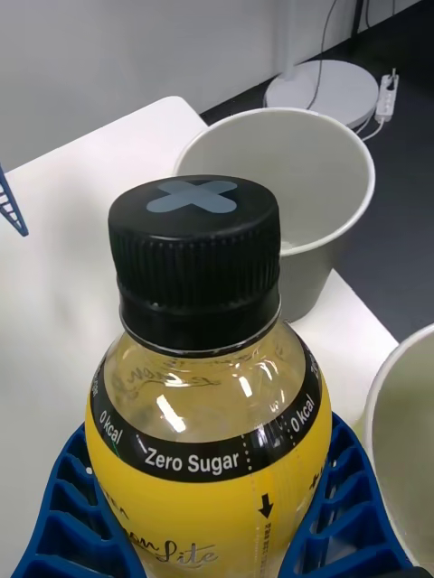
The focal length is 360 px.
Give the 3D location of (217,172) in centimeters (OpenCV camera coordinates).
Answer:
(0.5, -15.4, 45.6)

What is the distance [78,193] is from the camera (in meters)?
0.725

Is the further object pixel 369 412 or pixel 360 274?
pixel 360 274

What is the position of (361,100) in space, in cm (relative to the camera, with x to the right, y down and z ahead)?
(72.7, -94.2, 172.9)

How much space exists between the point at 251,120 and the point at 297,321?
282 mm

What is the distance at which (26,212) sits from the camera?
72.0cm

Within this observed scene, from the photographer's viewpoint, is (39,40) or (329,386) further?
(39,40)

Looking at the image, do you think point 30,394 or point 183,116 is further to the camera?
point 183,116

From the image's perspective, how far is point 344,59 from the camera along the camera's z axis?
1.978 meters

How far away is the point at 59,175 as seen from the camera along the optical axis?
0.760 m

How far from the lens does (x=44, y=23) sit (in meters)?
1.270

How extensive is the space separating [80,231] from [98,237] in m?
0.042

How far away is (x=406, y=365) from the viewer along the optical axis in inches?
10.78

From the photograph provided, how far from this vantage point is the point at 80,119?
160.1 centimetres

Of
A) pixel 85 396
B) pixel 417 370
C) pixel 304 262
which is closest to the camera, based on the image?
pixel 417 370

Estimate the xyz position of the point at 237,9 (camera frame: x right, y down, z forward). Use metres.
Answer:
(0.109, -1.282, 1.591)

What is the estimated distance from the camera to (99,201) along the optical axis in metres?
0.705

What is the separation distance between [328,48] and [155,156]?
74.04 inches

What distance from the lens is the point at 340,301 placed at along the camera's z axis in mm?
533

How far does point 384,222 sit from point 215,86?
1.124m

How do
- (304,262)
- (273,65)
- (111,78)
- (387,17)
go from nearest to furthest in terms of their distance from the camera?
1. (304,262)
2. (111,78)
3. (273,65)
4. (387,17)

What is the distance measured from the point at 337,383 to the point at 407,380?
0.632 feet

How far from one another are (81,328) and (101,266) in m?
0.117
